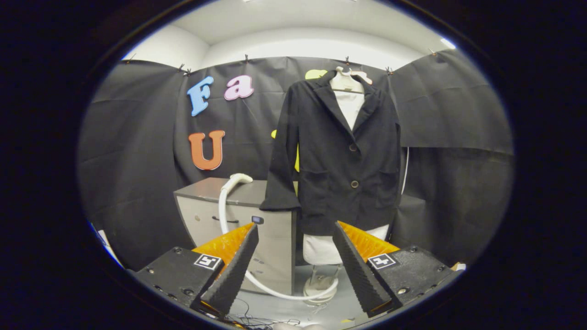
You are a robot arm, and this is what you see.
Figure out whether the spot at pixel [384, 195] or the spot at pixel [290, 257] is nearer the camera. Comparing how far the spot at pixel [290, 257] and the spot at pixel [384, 195] are from the camera, the nearer is the spot at pixel [384, 195].
Tell me the distance from the viewpoint to the spot at pixel [372, 170]. The z-distance from the camera to the spot at pixel [372, 170] is 42.9 centimetres.
Looking at this photo, would you say the spot at pixel [336, 79] is nearer to the camera than the spot at pixel [180, 166]? Write 1 for yes and 0 for no. 1
How far apart are the spot at pixel [336, 79] and the spot at pixel [329, 68] in real space, point to point? The estimated distance from the spot at pixel [329, 68] to the spot at pixel [336, 79] is 60.3 centimetres.
For the spot at pixel [329, 68] and the spot at pixel [378, 172], which is farther from the camera? Ranking the spot at pixel [329, 68] and the spot at pixel [378, 172] by depth, the farther comes out as the spot at pixel [329, 68].
